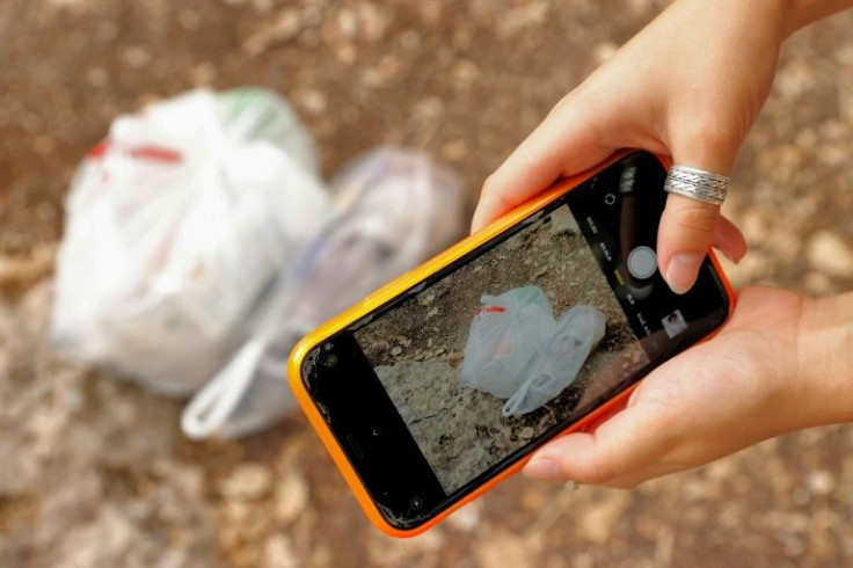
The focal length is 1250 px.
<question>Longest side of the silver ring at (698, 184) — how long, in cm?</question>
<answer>Approximately 2.1 cm</answer>
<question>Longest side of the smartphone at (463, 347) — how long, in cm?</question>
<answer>Approximately 14.7 cm</answer>
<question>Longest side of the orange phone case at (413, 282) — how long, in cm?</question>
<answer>Approximately 15.3 cm</answer>
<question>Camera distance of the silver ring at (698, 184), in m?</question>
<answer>Approximately 0.408 m</answer>
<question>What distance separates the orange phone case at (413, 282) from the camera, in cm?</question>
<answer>Approximately 42.7 cm</answer>
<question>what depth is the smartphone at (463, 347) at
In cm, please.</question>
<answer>Approximately 43.3 cm</answer>
